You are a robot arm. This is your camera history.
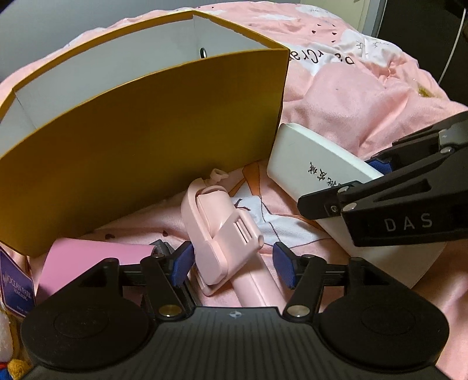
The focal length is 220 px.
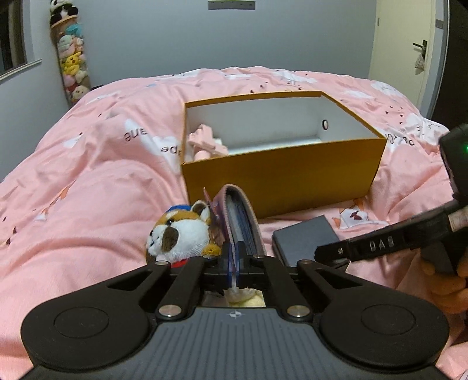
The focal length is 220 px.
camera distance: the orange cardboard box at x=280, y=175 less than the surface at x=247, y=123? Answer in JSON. {"value": true}
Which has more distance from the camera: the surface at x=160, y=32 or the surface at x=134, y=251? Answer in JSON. {"value": "surface at x=160, y=32"}
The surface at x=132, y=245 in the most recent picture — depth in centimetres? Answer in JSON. {"value_cm": 18.0}
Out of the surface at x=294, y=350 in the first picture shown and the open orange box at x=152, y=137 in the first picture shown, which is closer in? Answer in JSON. {"value": "surface at x=294, y=350 in the first picture shown"}
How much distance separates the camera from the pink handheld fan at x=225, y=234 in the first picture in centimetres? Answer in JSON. {"value_cm": 13.7}
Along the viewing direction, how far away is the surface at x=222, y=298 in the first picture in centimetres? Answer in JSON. {"value_cm": 14.2}
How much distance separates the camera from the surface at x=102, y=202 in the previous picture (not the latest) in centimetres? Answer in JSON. {"value_cm": 15.8}
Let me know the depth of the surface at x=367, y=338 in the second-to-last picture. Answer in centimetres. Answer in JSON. {"value_cm": 4.1}
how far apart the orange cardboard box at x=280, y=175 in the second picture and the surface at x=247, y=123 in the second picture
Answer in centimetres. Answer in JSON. {"value_cm": 20.7}
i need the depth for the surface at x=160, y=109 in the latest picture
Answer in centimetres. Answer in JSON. {"value_cm": 44.2}
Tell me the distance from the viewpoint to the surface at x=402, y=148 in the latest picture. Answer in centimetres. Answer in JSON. {"value_cm": 33.3}
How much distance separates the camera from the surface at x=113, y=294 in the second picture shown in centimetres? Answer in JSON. {"value_cm": 6.2}
